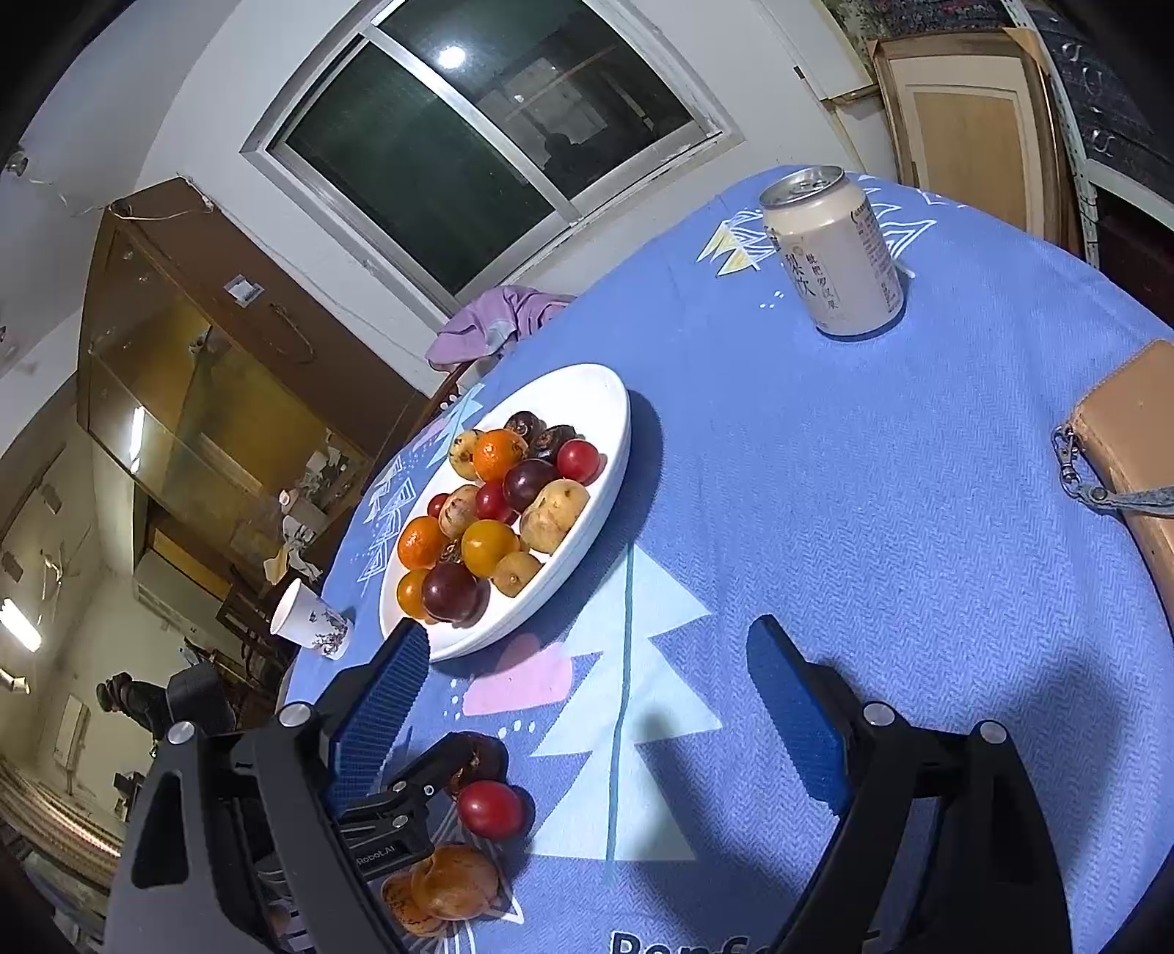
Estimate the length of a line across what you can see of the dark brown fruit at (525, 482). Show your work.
Actual span ≈ 3.6 cm
Edge pixels: (506, 501), (546, 462)
Span in the image = √((546 − 506)² + (501 − 462)²) = 56 px
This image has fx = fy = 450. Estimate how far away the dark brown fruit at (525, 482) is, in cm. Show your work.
Distance = focal length × actual span ÷ span in the image = 450 × 3.6 ÷ 56 = 28.9 cm
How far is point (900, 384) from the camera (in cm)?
18.1
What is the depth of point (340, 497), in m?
1.291
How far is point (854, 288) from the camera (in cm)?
19.0
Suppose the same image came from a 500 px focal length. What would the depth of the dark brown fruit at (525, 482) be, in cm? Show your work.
Distance = focal length × actual span ÷ span in the image = 500 × 3.6 ÷ 56 = 32.1 cm
